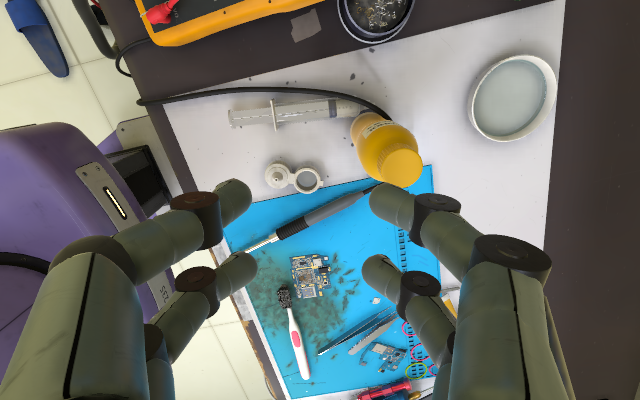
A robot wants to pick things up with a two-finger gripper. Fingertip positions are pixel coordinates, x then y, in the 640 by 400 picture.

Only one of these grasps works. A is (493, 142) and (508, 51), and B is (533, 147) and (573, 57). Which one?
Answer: A

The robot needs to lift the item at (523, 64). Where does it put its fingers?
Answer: [[489, 142], [520, 51]]

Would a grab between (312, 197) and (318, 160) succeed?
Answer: Yes

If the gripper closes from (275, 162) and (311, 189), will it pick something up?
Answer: No

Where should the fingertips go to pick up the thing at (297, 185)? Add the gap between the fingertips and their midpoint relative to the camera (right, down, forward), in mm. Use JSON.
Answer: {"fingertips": [[290, 196], [298, 154]], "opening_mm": 51, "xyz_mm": [-29, -26, 330]}

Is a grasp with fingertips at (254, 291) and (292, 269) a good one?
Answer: No

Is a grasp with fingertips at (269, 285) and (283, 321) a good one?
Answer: No

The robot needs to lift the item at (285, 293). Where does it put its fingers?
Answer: [[272, 295], [299, 292]]

